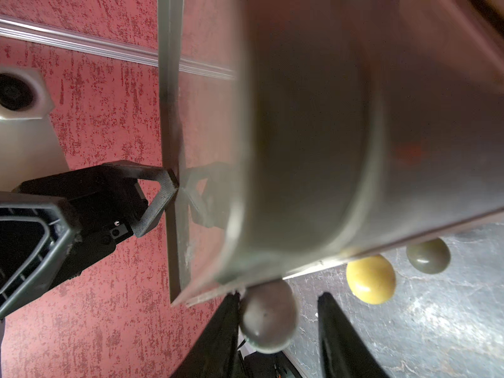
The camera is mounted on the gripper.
Right now, the grey-green knob is 1.1 centimeters from the gripper tips.
